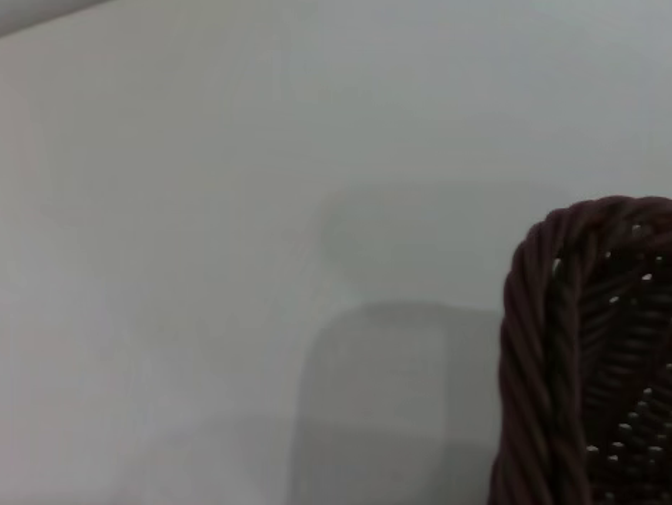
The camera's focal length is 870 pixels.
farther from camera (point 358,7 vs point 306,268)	Point 358,7
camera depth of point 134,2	0.394 metres
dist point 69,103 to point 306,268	0.122 metres
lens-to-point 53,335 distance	0.299 metres
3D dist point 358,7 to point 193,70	0.087 metres
